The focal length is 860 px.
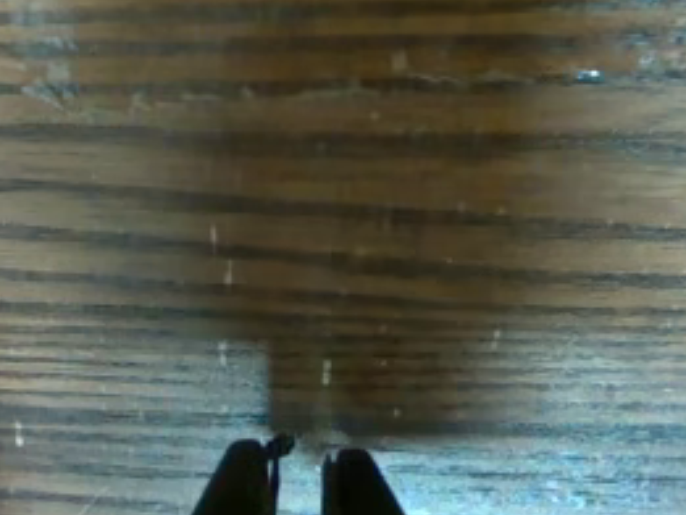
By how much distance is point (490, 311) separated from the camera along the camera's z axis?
99mm

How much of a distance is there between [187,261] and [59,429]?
0.098ft

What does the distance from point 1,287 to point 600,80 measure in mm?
75

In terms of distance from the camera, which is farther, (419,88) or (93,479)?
(93,479)

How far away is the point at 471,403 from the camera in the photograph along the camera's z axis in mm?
104

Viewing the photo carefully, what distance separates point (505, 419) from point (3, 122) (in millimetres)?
69

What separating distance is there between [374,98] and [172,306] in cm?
3.5

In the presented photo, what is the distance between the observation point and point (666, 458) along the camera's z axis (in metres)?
0.103

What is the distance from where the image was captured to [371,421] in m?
0.106

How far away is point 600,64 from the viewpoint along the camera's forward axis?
0.089 m

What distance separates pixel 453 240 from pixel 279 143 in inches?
0.88

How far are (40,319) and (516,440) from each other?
60mm

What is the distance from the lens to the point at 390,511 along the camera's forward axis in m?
0.078

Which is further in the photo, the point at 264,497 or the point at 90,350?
the point at 90,350

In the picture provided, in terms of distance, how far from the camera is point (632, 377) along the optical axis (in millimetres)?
100

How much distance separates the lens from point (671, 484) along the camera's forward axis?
0.343 feet

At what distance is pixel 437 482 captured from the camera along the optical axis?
0.108 m

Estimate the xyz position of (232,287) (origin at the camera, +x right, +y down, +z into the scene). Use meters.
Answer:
(-0.013, 0.003, 0.102)

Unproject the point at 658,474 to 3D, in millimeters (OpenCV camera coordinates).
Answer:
(37, 25, 104)

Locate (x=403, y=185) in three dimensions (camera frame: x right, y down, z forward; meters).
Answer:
(0.007, -0.008, 0.095)
